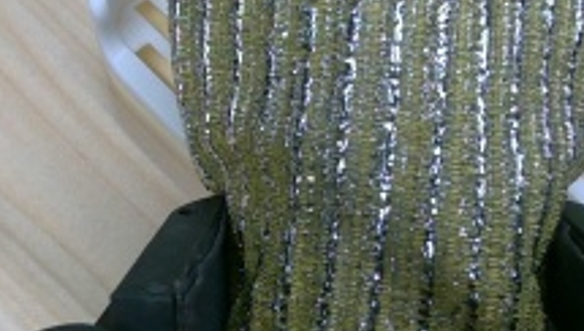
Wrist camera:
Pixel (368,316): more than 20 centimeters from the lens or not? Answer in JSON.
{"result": false}

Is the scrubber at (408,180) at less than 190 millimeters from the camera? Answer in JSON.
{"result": true}

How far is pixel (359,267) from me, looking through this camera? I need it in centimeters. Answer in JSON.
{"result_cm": 7.8}

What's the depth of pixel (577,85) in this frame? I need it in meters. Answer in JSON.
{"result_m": 0.077}

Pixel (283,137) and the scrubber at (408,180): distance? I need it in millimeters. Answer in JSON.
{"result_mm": 18}

